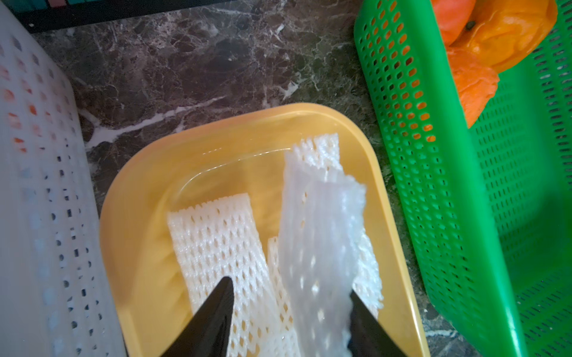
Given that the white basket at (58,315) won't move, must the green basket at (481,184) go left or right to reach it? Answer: left
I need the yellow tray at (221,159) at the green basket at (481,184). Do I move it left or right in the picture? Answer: right
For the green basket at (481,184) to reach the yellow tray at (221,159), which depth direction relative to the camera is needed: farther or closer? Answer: farther
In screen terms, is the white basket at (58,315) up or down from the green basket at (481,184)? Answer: down
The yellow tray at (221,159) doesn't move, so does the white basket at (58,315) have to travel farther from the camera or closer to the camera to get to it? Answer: farther
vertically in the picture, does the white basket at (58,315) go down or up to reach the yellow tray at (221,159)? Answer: up
